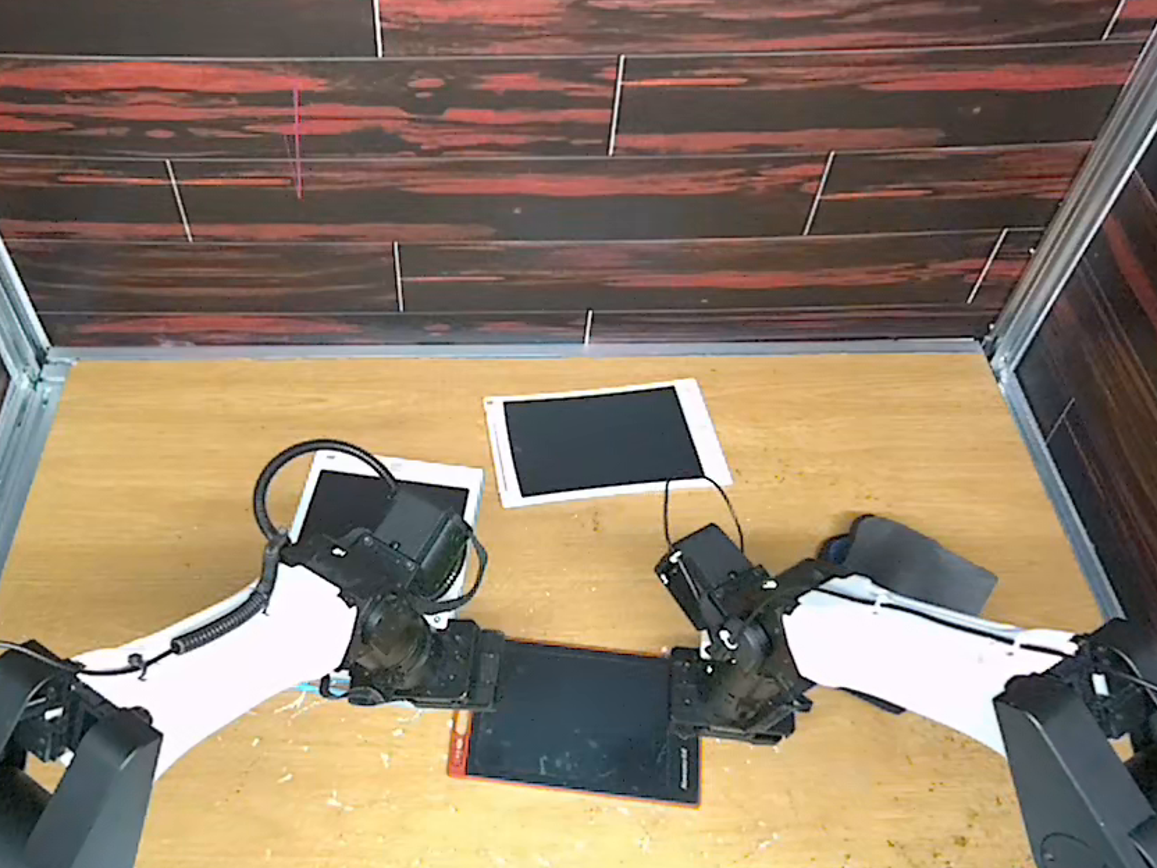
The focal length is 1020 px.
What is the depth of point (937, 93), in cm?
98.6
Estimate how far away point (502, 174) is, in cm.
105.7
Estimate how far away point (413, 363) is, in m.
1.235
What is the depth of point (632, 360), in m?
1.231
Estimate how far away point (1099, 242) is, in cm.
109.3
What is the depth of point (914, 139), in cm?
102.9
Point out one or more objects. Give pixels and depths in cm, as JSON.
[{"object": "red drawing tablet", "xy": [588, 728], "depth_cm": 90.9}]
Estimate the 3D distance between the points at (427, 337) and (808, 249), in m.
0.452
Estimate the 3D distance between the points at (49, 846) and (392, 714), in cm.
50.0
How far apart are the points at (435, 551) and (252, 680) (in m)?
0.209
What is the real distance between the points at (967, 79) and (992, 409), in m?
0.384
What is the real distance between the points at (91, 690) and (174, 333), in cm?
82.1
